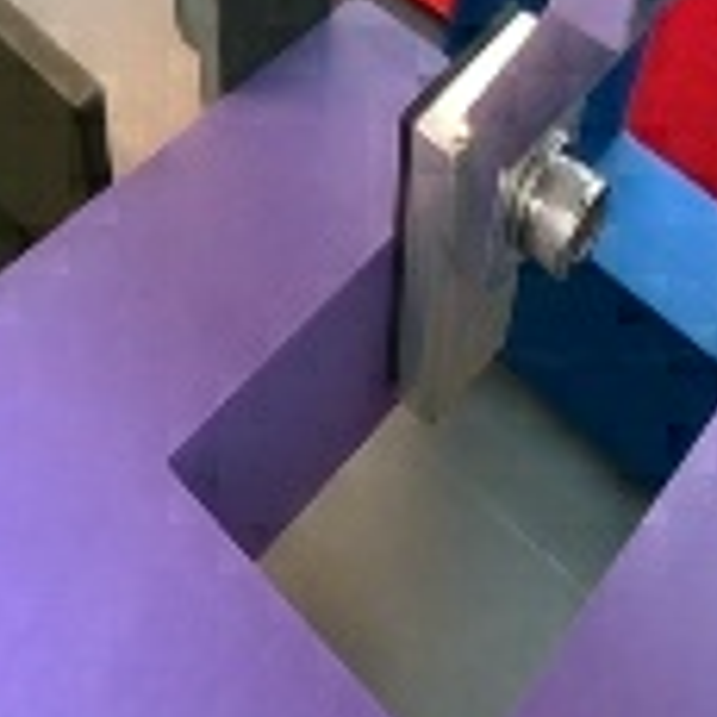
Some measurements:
The spot at (314, 352) and the spot at (701, 208): which one is nearer to the camera?
Answer:
The spot at (314, 352)
Which of the spot at (183, 84) and the spot at (670, 383) is at the front, depth-wise?
Answer:
The spot at (670, 383)
what depth is the spot at (9, 196) at
Use inches.
Answer:
8.8 in
Could you check which is nearer to the camera, the spot at (582, 464) or the spot at (196, 651)?
Answer:
The spot at (196, 651)
What's the as-the-crow-flies distance from the spot at (314, 352) to the spot at (196, 651)? Use inches.
Answer:
1.6 in
